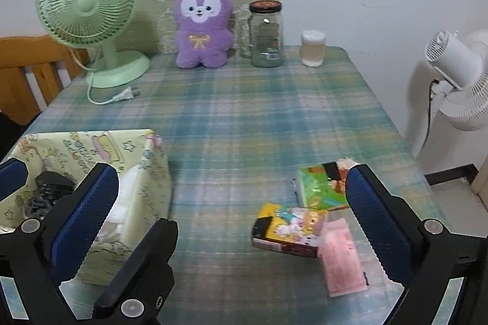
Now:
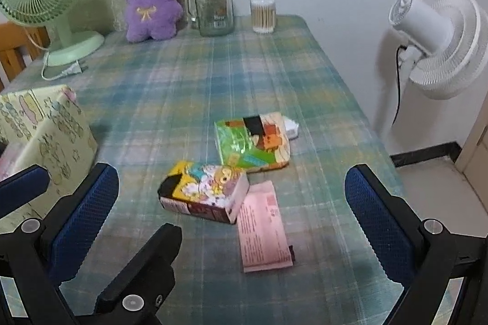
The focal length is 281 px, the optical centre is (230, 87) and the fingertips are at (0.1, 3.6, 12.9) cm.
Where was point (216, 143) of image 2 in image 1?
[295, 185]
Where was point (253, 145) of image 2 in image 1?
[331, 189]
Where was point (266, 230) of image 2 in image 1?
[346, 261]
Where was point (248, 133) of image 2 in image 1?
[327, 178]
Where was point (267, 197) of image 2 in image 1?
[344, 233]
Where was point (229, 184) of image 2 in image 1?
[317, 225]
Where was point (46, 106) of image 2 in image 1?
[126, 149]
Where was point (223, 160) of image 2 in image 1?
[305, 202]
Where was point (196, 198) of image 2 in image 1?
[290, 238]
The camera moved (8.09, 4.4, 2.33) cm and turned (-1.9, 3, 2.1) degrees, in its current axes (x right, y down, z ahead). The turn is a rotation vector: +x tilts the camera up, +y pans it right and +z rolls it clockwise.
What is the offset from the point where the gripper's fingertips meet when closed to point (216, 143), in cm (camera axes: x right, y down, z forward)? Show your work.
In image 1: (295, 185)
Lens distortion: too large to triangulate
Estimated depth ≈ 31.5 cm
Right of the camera ≈ -1.7 cm
Down from the camera ≈ 6.4 cm
From the fingertips = (right, down, depth) − fingertips = (-1.7, 6.4, 31.5) − (0.1, 3.6, 12.9) = (-1.8, 2.8, 18.6) cm
Between the fingers? no
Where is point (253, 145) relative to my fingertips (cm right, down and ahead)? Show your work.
In image 1: (331, 189)
Lens distortion: too large to triangulate
Estimated depth ≈ 27.4 cm
Right of the camera ≈ 2.2 cm
Down from the camera ≈ 5.8 cm
From the fingertips = (right, down, depth) − fingertips = (2.2, 5.8, 27.4) − (0.1, 3.6, 12.9) = (2.1, 2.2, 14.5) cm
Between the fingers? no
